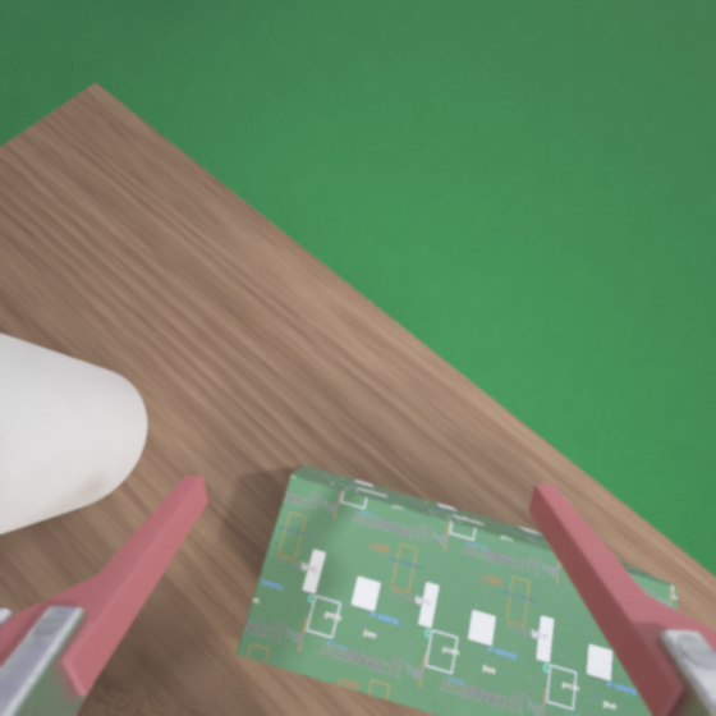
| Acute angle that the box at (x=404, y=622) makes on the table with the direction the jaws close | 14° |
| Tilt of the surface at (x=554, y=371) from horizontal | 0° |
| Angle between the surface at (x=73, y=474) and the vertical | 3° |
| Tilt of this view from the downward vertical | 14° |
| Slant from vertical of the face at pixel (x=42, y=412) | 2° |
